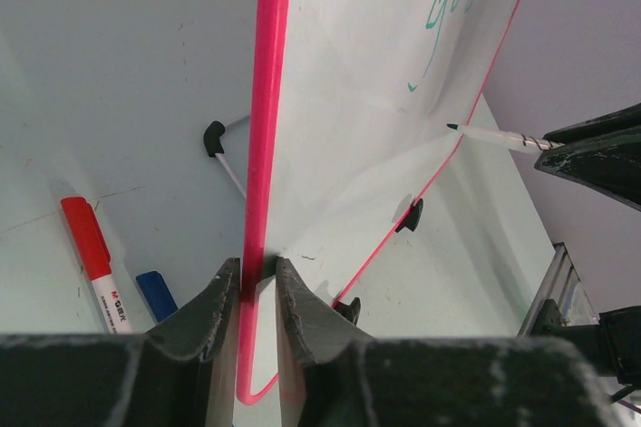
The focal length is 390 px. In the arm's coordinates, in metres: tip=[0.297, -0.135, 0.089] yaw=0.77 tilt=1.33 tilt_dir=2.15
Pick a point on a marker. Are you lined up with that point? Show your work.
Marker: at (77, 208)
Going straight down, the gripper lands at: (167, 301)
Error right in the picture ≈ -0.053 m
Error up in the picture ≈ 0.042 m
Picture right, in the arm's axes = (cos(yaw), sin(yaw)) = (cos(0.77), sin(0.77)) = (0.718, 0.696)
Picture up, in the arm's axes = (-sin(yaw), cos(yaw)) = (-0.696, 0.718)
Move = error right × picture right + error up × picture up = -0.053 × (0.718, 0.696) + 0.042 × (-0.696, 0.718) = (-0.067, -0.007) m
Goal = tip + move = (0.297, -0.135) + (-0.067, -0.007) = (0.230, -0.142) m
Length of the move = √((-0.067)² + (-0.007)²) = 0.067 m
Lined up (within 0.02 m)? 0.067 ≥ 0.02, so no
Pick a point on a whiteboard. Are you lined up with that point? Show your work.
Whiteboard: at (373, 67)
Going straight down, the gripper lands at: (167, 301)
Error right in the picture ≈ 0.020 m
Error up in the picture ≈ 0.072 m
Picture right, in the arm's axes = (cos(yaw), sin(yaw)) = (cos(0.77), sin(0.77)) = (0.718, 0.696)
Picture up, in the arm's axes = (-sin(yaw), cos(yaw)) = (-0.696, 0.718)
Move = error right × picture right + error up × picture up = 0.020 × (0.718, 0.696) + 0.072 × (-0.696, 0.718) = (-0.036, 0.066) m
Goal = tip + move = (0.297, -0.135) + (-0.036, 0.066) = (0.261, -0.069) m
Length of the move = √((-0.036)² + 0.066²) = 0.075 m
Lined up (within 0.02 m)? 0.075 ≥ 0.02, so no
